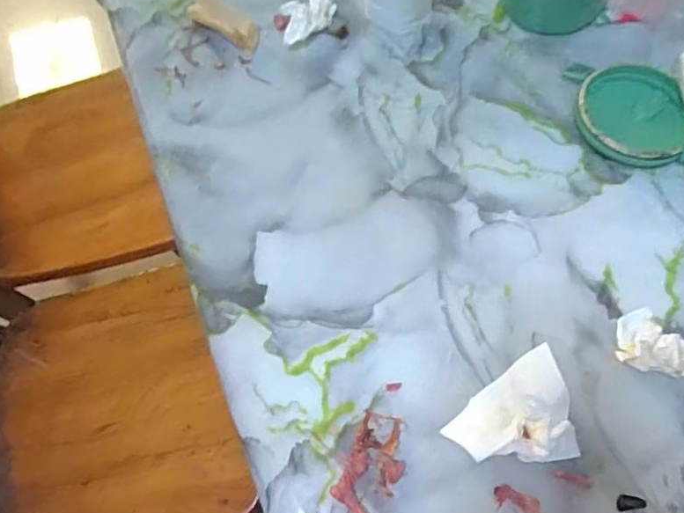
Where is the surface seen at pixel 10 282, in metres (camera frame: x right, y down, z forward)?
(-0.578, 0.046, 1.064)

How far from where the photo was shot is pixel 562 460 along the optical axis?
53.4 cm

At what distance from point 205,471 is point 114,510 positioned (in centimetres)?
13.3

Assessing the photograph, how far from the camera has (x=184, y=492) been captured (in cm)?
85.9

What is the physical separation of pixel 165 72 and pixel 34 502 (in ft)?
2.07

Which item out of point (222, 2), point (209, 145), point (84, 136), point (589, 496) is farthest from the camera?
point (84, 136)

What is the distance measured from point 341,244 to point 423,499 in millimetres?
273

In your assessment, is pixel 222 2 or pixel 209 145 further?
pixel 222 2

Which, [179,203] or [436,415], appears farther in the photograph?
[179,203]

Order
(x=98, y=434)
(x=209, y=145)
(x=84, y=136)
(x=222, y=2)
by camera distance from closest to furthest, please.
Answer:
(x=209, y=145), (x=222, y=2), (x=98, y=434), (x=84, y=136)

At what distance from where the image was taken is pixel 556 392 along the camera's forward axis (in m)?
0.52

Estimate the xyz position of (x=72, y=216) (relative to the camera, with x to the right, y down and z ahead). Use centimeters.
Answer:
(-48.0, -7.3, 108.0)

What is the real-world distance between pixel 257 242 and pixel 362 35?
1.066ft

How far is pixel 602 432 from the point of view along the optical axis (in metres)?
0.54

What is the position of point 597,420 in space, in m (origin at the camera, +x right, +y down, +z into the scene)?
(0.245, 0.157, 0.547)

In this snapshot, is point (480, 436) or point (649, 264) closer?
point (480, 436)

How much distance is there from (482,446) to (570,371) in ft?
0.42

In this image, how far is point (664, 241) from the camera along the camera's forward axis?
0.62 meters

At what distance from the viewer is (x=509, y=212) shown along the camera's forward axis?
0.65 metres

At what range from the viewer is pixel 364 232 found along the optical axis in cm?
65.5

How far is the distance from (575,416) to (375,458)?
19.6 cm

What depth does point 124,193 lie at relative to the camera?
1.09 meters

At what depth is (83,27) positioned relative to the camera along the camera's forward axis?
2.02 meters
